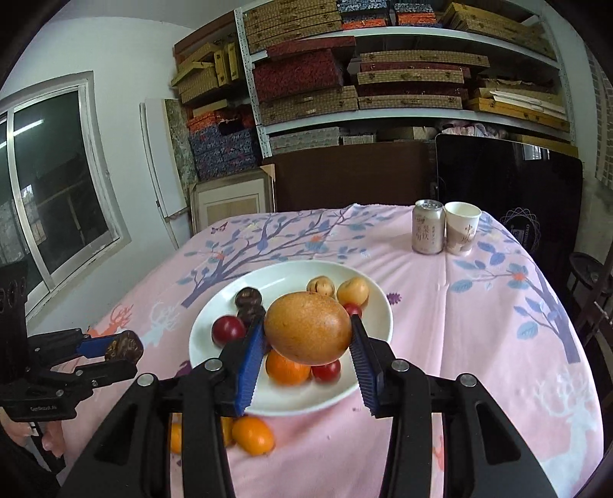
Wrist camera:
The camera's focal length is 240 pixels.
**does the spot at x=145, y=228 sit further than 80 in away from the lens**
No

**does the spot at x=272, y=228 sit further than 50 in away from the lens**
No

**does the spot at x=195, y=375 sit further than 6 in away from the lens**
No

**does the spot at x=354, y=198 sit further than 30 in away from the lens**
Yes

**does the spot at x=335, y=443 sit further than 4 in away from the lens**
Yes

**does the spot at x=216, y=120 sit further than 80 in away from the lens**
No

